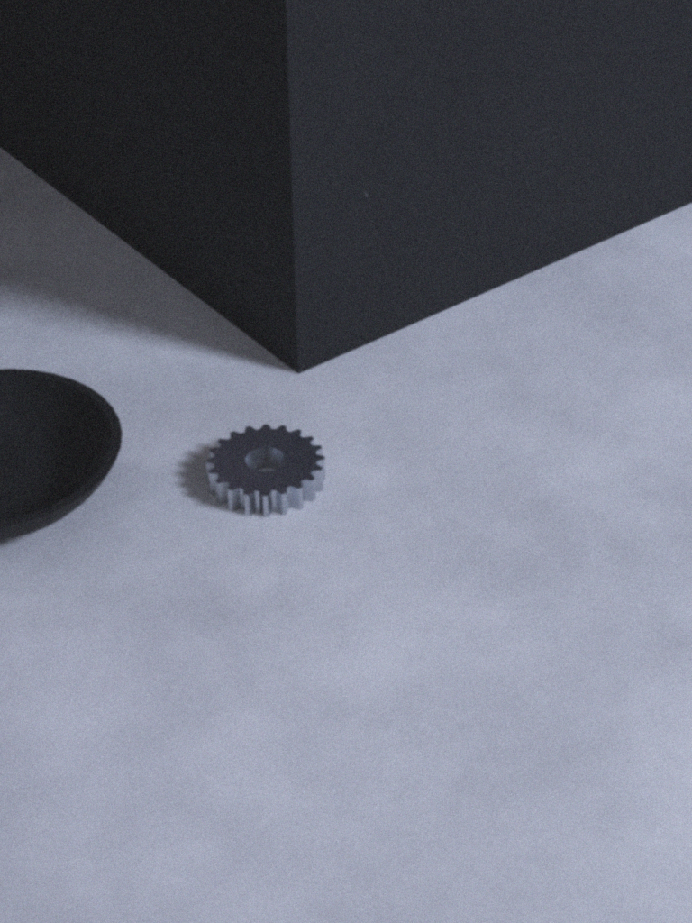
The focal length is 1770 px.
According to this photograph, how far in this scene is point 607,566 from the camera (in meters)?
0.501

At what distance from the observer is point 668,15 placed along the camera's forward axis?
605mm

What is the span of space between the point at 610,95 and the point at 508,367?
105mm

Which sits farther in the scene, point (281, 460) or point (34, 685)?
point (281, 460)

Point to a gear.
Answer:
(270, 486)

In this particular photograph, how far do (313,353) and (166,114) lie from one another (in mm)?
93

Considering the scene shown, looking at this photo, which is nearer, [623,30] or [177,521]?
[177,521]

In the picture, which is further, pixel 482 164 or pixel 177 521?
pixel 482 164

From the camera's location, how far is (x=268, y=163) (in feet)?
1.780

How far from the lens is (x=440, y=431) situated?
0.553m

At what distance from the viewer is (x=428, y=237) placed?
0.585 m

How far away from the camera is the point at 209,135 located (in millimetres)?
566

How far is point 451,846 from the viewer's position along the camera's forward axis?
1.381 feet

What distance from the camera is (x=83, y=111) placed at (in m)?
0.634

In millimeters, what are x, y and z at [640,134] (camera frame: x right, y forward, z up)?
(104, 627, 116)

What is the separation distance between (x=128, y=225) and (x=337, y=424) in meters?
0.134

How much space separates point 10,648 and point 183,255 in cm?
18.6

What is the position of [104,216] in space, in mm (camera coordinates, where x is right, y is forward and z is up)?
(-89, 653, 90)
